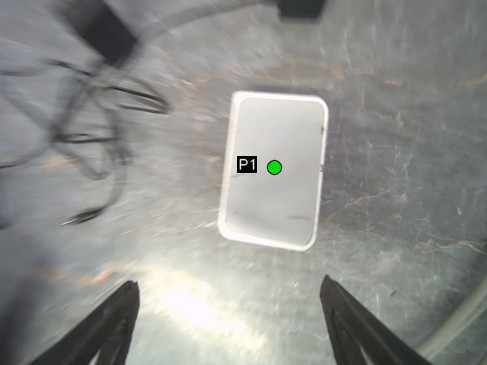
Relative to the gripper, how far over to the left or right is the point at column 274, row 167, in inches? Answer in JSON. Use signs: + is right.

{"right_in": 1.4}

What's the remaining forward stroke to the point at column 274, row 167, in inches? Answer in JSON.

{"result_in": 3.0}

